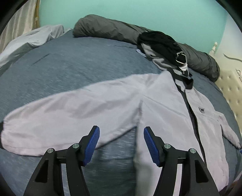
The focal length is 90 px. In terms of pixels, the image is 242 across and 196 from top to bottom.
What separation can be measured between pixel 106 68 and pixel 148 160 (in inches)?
13.58

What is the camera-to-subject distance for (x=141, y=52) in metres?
0.580

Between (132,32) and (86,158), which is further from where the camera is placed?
(132,32)

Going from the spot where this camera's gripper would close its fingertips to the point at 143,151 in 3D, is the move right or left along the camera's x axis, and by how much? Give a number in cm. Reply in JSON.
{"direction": "right", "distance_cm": 4.6}

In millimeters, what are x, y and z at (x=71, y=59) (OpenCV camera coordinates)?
(-234, -203, 362)

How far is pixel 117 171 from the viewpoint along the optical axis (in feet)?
0.501

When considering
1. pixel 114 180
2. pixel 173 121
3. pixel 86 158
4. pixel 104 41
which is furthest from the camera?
pixel 104 41

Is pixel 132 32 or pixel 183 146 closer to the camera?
pixel 183 146

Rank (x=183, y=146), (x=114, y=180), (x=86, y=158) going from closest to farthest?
(x=86, y=158)
(x=114, y=180)
(x=183, y=146)

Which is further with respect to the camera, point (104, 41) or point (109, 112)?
point (104, 41)

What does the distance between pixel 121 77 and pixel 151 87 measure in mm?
116

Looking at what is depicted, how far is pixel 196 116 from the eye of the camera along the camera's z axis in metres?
0.274

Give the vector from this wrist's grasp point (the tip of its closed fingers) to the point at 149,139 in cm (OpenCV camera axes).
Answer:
(3.0, 0.4, -4.1)

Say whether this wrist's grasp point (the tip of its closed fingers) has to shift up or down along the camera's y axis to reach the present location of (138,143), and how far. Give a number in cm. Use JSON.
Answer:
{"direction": "down", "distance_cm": 5.2}

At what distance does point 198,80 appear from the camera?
0.598 meters

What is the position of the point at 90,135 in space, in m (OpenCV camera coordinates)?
(-0.032, 0.033, 0.090)

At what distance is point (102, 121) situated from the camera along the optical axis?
0.199 m

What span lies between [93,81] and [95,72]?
5.5 centimetres

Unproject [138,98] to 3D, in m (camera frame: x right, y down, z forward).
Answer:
(0.047, -0.012, 0.247)

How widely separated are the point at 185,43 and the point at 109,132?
1.251 meters

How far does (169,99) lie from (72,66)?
38.9cm

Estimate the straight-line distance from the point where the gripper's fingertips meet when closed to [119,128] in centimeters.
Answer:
6.7

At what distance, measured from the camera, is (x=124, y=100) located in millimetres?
240

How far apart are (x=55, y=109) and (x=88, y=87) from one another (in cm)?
10.3

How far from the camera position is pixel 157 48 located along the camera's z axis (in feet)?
1.596

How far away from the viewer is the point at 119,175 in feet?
0.481

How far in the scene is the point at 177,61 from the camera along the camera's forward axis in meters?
0.489
